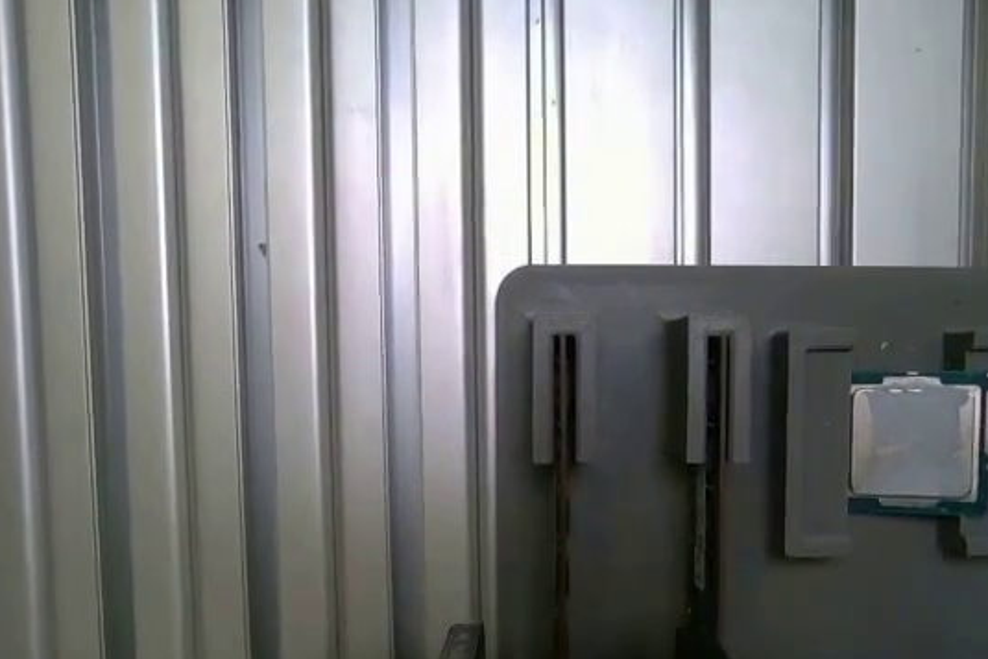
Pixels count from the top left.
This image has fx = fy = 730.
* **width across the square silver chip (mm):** 32
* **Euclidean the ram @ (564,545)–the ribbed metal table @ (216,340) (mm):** 106
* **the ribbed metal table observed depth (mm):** 193
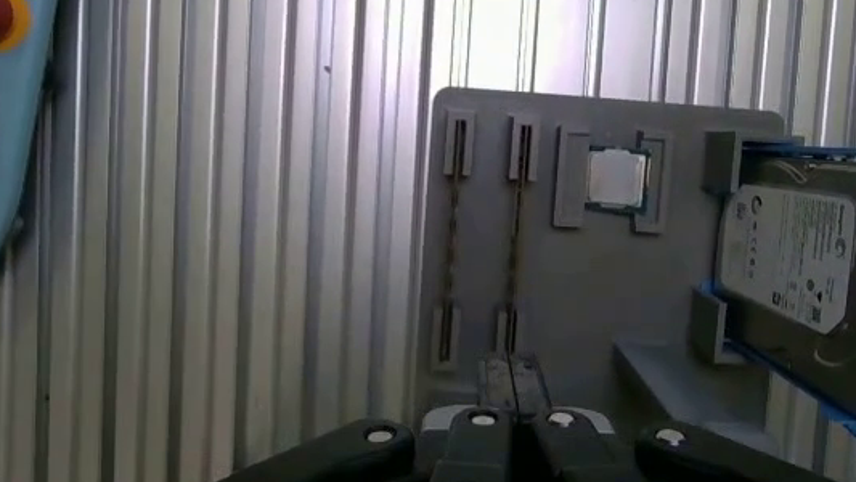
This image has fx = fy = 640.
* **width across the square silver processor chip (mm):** 33
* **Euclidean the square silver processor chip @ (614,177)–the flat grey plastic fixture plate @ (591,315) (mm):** 83
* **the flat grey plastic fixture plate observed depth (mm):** 373
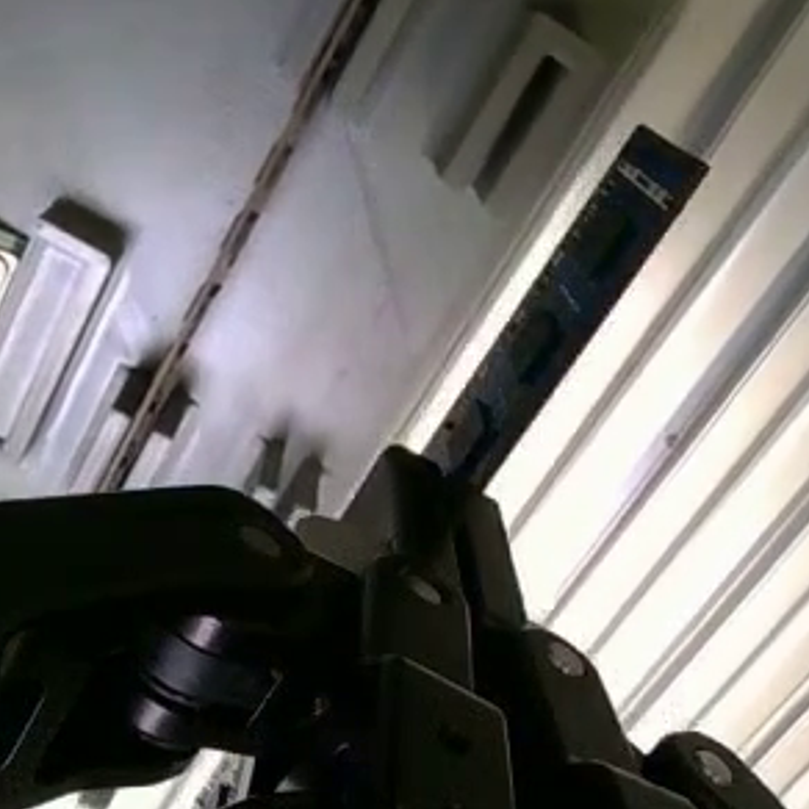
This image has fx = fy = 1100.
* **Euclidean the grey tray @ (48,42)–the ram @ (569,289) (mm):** 139
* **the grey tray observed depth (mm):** 219
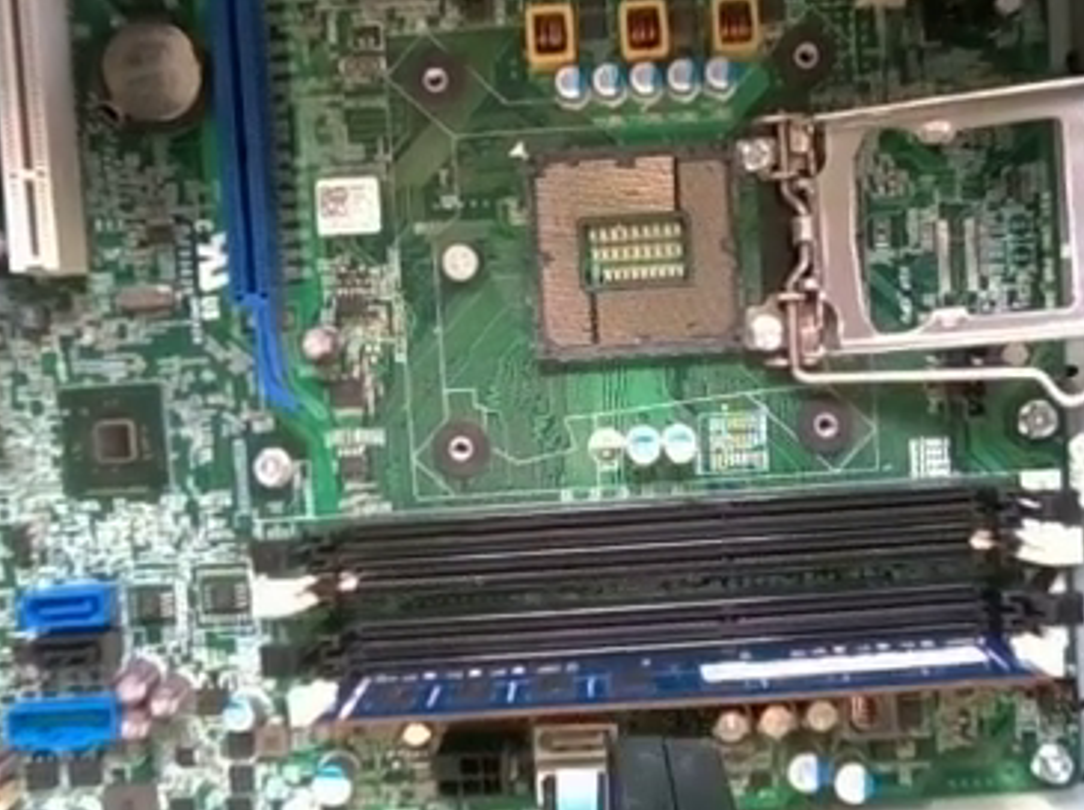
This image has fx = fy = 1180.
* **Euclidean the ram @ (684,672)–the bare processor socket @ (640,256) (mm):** 83
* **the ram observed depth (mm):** 229
